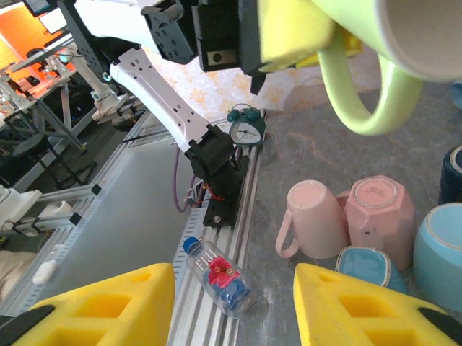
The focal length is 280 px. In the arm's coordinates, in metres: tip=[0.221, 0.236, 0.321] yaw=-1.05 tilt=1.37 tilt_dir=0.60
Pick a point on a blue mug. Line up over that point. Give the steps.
Blue mug: at (442, 245)
Where the gripper would land: below the picture
Gap right in the picture: about 0.132 m
Gap up in the picture: about 0.113 m
Picture right, in the arm's axes = (cos(yaw), sin(yaw)) = (cos(-1.05), sin(-1.05)) = (0.498, -0.867)
Picture up, in the arm's axes = (-sin(yaw), cos(yaw)) = (0.867, 0.498)
Move = gap right * picture right + gap up * picture up = 0.132 * (0.498, -0.867) + 0.113 * (0.867, 0.498) = (0.164, -0.058) m
Goal = tip + move = (0.221, 0.236) + (0.164, -0.058) = (0.385, 0.178) m
Distance to move = sqrt(0.164^2 + (-0.058)^2) = 0.174 m
Lined up before the move (within 0.02 m)? 0.174 >= 0.02, so no
